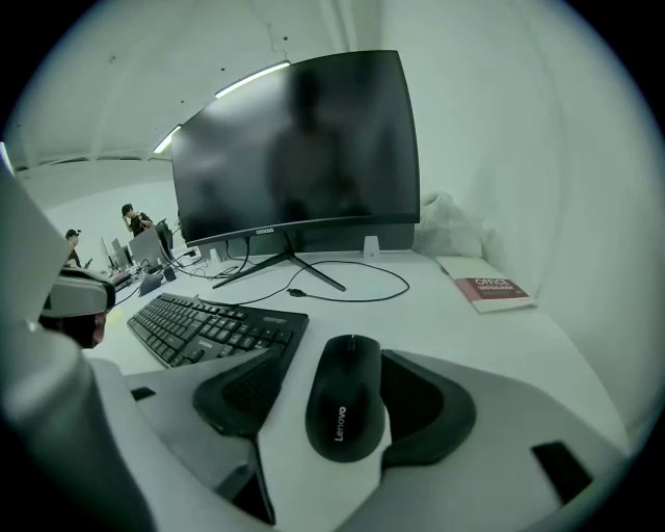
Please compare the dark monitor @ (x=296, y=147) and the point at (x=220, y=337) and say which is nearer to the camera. the point at (x=220, y=337)
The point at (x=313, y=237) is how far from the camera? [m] approximately 0.427 m
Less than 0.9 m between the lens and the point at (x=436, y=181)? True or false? true
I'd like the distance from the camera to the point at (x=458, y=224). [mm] approximately 326 mm
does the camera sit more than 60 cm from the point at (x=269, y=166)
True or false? false
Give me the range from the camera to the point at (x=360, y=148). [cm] approximately 22.5 cm
